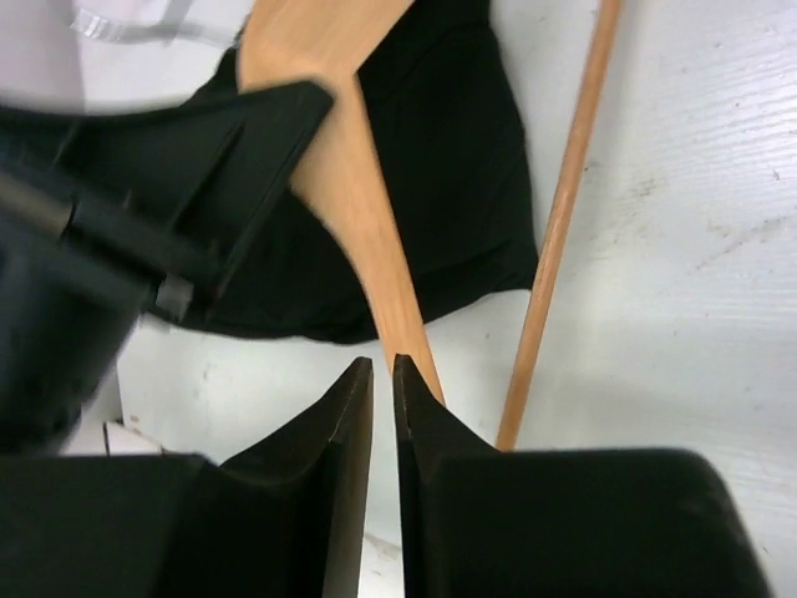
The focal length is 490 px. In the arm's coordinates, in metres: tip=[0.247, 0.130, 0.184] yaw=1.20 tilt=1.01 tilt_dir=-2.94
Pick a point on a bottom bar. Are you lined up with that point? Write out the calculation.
Bottom bar: at (567, 212)
Spot straight below the gripper: (585, 315)
Gap right in the image ~ -0.008 m
Gap up in the image ~ 0.056 m
Image right, in the arm's axes = (cos(yaw), sin(yaw)) = (cos(1.20), sin(1.20)) = (0.362, 0.932)
Image up, in the arm's axes = (-sin(yaw), cos(yaw)) = (-0.932, 0.362)
Move = gap right * image right + gap up * image up = -0.008 * (0.362, 0.932) + 0.056 * (-0.932, 0.362) = (-0.055, 0.013) m
Target = tip + move = (0.247, 0.130) + (-0.055, 0.013) = (0.192, 0.143) m
Length of the move = sqrt((-0.055)**2 + 0.013**2) = 0.057 m
Lined up (within 0.02 m)? 0.057 >= 0.02, so no
